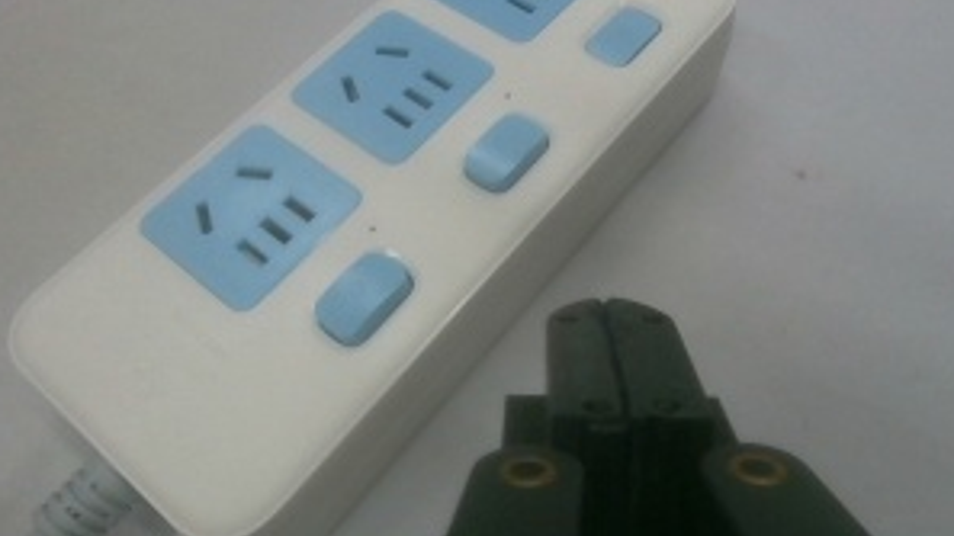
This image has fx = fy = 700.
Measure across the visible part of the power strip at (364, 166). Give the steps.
Real size ≈ 7.6 cm
Edge pixels: (288, 77), (503, 331)
Size in pixels = √((503 − 288)² + (331 − 77)²) = 333 px
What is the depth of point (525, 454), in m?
0.076
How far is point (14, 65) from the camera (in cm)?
20.2
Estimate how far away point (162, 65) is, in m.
0.200
